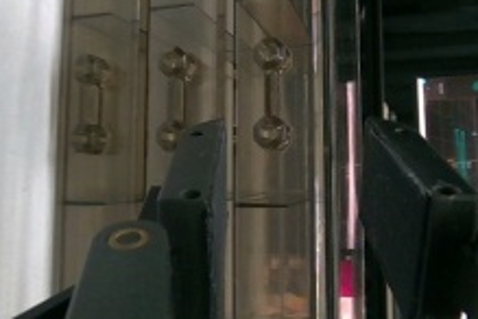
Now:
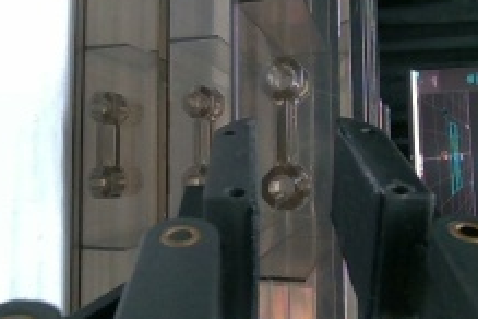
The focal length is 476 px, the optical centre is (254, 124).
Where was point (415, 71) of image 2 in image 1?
[422, 77]
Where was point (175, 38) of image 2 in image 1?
[155, 6]
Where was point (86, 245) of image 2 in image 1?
[70, 200]
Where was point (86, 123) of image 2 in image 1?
[71, 85]
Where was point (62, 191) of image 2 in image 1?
[48, 149]
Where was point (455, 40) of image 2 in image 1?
[462, 48]
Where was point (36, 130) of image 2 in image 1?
[23, 89]
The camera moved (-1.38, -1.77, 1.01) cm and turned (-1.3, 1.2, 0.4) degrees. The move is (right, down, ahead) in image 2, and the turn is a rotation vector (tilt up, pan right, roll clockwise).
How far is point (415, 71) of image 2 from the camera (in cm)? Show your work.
Match in image 1: (422, 77)
Lens distortion: small
With the camera's turn undone = (422, 77) rotated by (1.3, -1.2, -0.4) degrees = (411, 65)
Shift in y = 65 - 71 = -6 px, too small to triangulate
Depth: about 171.9 cm
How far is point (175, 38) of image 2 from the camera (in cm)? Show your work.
Match in image 1: (155, 6)
Lens distortion: small
With the camera's turn undone = (155, 6) rotated by (1.3, -1.2, -0.4) degrees = (143, -5)
Shift in y = -5 - 38 = -43 px
Pixels from centre = -5 - 124 = -129 px
Depth = (focal length * move down - pixels from centre * move ahead) / shift = (476 * (-1.77) - (-129) * 1.01) / (-43) = (-842.52 - (-130.29)) / (-43) = -712.23 / (-43) = 16.6 cm
